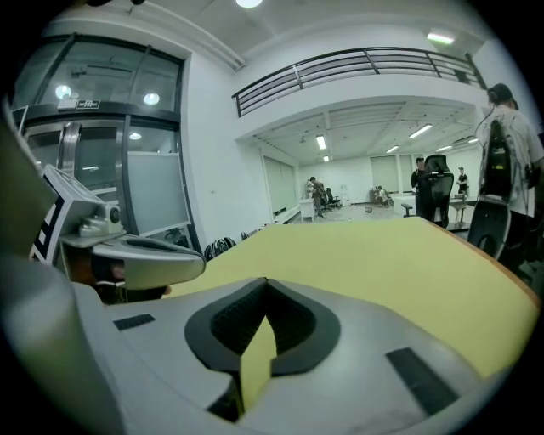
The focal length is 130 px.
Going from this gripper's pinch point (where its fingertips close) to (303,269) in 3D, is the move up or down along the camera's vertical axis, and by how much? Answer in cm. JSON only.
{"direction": "down", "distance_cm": 9.9}

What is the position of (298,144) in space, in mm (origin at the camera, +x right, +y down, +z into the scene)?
(883, -2244, 3656)

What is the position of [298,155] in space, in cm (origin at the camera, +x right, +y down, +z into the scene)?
(112.7, -242.3, 477.4)

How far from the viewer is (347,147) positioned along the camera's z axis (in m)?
3.926

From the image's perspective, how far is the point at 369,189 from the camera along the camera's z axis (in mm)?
4868

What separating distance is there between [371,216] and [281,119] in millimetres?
3783

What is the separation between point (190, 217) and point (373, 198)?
6.675 meters

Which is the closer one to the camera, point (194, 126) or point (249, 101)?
point (194, 126)

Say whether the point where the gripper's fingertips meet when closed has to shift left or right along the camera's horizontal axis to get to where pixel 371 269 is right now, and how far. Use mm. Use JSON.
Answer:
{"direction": "right", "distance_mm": 270}

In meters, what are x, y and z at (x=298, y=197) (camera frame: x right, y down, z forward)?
(1.320, -0.890, 5.870)

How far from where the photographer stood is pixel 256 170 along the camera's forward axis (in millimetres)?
3035

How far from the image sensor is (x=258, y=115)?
6.626ft

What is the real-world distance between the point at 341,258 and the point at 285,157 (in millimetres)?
4752

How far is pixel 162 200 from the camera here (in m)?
1.517

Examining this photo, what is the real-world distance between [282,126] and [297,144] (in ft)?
4.466

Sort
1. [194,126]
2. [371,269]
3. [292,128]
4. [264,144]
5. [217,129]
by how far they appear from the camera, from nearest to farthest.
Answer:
1. [371,269]
2. [194,126]
3. [217,129]
4. [292,128]
5. [264,144]

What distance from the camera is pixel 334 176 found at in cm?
548.5

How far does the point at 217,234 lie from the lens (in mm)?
2014

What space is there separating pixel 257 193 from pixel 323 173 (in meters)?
4.108

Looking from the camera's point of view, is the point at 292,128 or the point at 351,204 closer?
the point at 292,128

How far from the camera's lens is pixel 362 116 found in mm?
1973

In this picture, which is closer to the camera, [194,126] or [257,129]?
[194,126]

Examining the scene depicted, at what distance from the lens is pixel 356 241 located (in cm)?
43.0

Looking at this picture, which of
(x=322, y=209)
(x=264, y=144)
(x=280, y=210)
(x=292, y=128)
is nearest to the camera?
(x=292, y=128)

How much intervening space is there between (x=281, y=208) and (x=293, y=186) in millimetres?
1693

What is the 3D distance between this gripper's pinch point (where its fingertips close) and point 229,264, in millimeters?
371

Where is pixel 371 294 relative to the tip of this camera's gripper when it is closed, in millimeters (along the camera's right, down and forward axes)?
(216, 108, 93)
